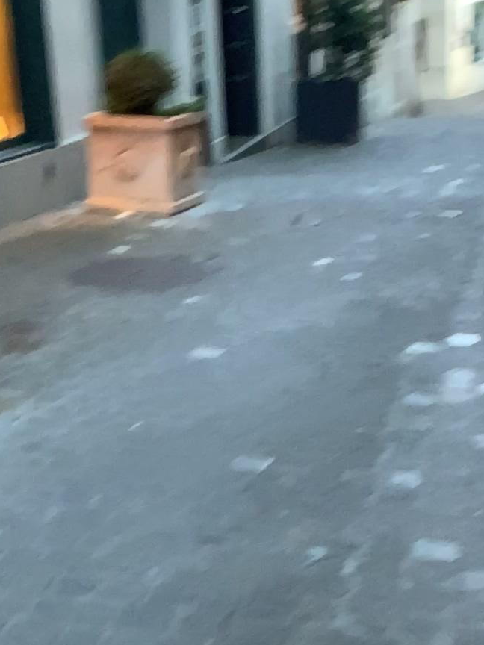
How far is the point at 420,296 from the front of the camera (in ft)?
16.1

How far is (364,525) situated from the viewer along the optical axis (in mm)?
2840

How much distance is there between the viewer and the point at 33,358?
4.22 metres

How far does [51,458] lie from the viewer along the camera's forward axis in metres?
3.26

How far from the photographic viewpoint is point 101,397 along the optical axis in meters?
3.78

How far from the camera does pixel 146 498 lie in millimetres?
2994

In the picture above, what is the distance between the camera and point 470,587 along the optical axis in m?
2.53

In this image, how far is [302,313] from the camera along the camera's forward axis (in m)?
4.74
